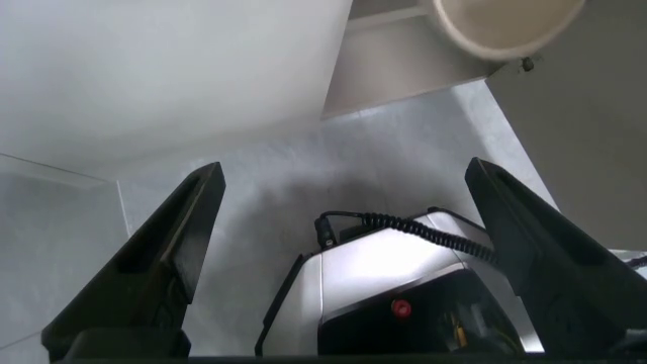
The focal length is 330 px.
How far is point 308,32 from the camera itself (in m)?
0.33

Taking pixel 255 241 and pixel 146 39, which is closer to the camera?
pixel 146 39

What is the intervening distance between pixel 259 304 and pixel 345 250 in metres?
0.30

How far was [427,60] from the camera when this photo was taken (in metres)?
0.68

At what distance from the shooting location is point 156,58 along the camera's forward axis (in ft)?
0.97

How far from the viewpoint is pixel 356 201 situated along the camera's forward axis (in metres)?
0.75

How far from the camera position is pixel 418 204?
768mm

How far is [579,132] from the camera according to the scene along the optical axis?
0.57 meters

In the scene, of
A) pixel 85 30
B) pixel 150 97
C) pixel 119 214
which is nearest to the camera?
pixel 85 30

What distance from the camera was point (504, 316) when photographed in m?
0.51

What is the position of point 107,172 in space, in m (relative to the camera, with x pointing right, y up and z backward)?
(-0.357, 0.024, -0.542)

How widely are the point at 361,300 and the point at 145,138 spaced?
38.8cm

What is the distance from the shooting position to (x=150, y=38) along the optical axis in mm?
270

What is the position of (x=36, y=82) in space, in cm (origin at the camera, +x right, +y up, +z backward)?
(-24.4, 8.9, -27.8)

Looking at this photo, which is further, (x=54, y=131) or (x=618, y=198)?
(x=618, y=198)

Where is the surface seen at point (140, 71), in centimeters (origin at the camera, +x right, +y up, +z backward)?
(-17.2, 10.9, -30.7)

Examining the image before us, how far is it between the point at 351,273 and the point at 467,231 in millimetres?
199

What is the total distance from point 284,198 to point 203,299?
26.7 cm

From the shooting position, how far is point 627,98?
479mm

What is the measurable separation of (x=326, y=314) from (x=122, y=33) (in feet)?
1.36

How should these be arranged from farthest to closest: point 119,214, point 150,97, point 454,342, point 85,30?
1. point 119,214
2. point 454,342
3. point 150,97
4. point 85,30

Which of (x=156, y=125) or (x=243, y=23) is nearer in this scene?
(x=243, y=23)

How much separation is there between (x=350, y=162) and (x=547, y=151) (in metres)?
0.40
